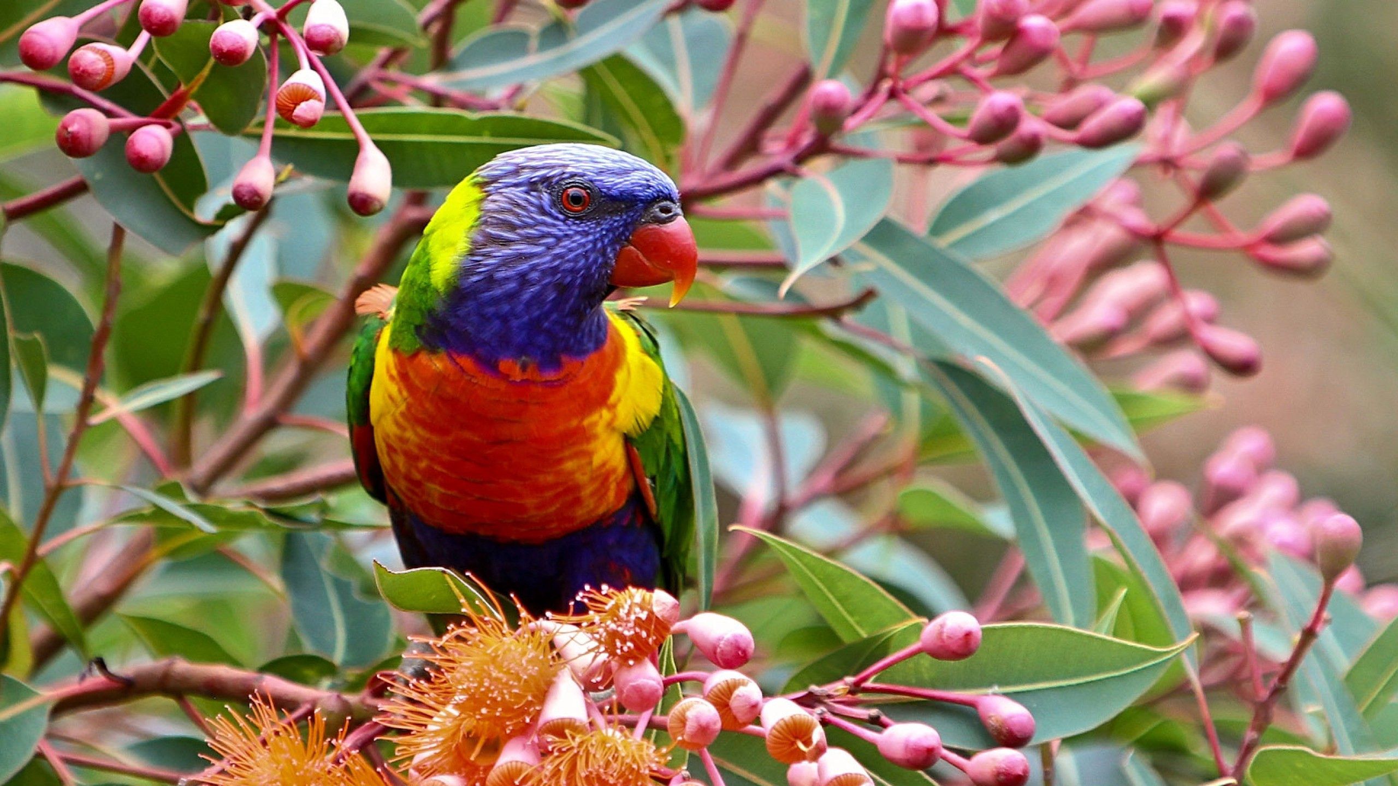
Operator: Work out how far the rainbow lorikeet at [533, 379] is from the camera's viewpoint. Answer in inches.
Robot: The camera is 17.9 in from the rainbow lorikeet at [533, 379].
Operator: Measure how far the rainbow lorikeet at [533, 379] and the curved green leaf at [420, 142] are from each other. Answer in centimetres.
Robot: Roughly 6.3 cm.
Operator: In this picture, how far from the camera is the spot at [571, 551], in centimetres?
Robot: Close to 48.7 cm.
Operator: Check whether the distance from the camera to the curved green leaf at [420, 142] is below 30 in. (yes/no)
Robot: Yes
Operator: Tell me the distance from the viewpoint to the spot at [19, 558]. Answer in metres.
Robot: Looks like 0.437 m.
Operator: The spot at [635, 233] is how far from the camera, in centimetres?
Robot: It's 45.1 cm away.
